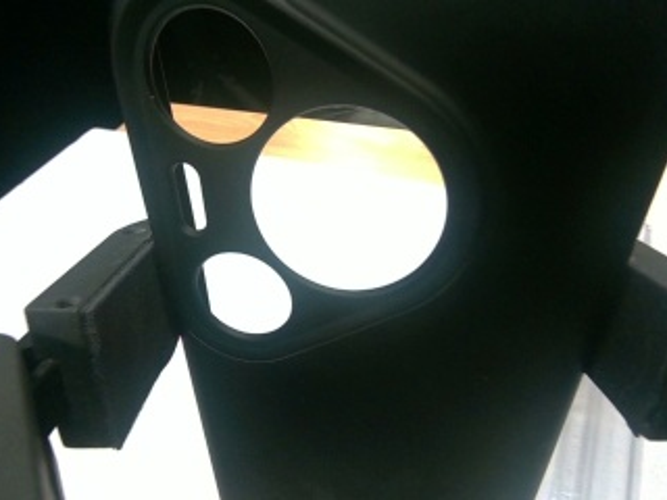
**Depth of the spot at pixel (440, 438) from the viewer?**
9.0 centimetres

**Let me check the distance from the spot at pixel (94, 165) to the spot at pixel (349, 130).**
32.1 centimetres

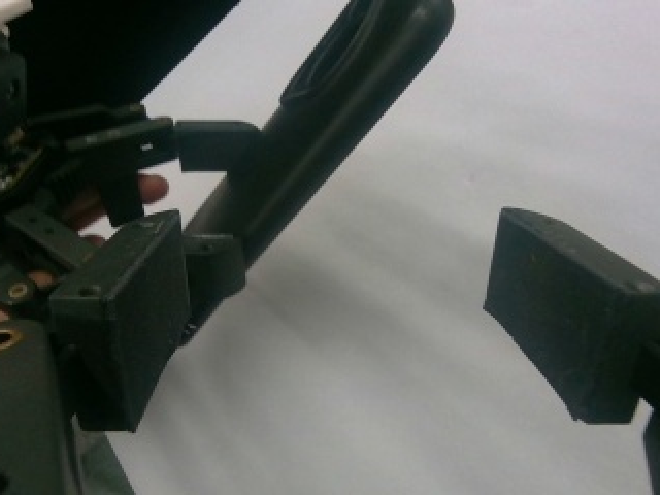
**Depth of the spot at pixel (388, 186) from the viewer?**
27.5 centimetres

**Let me check the distance from the spot at pixel (87, 289) to the spot at pixel (341, 384).**
16.5 centimetres

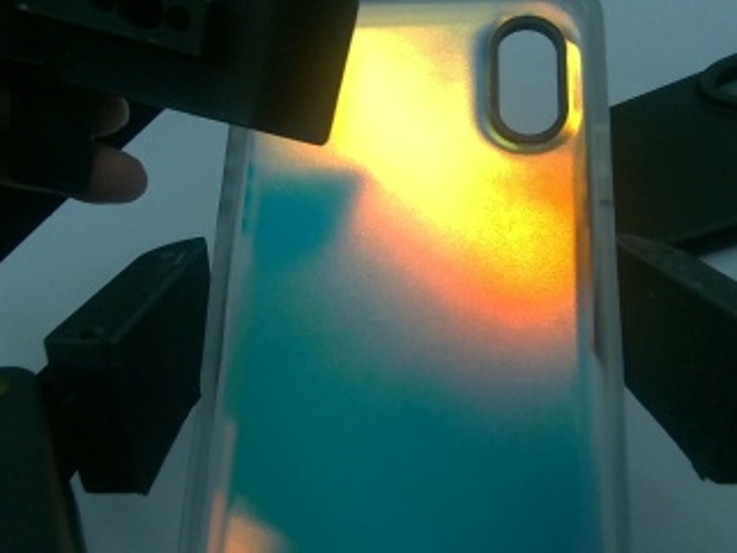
**Depth of the spot at pixel (468, 208) from the viewer?**
8.9 centimetres

**Let me check the distance from the spot at pixel (275, 107) to the spot at pixel (468, 208).**
3.7 centimetres

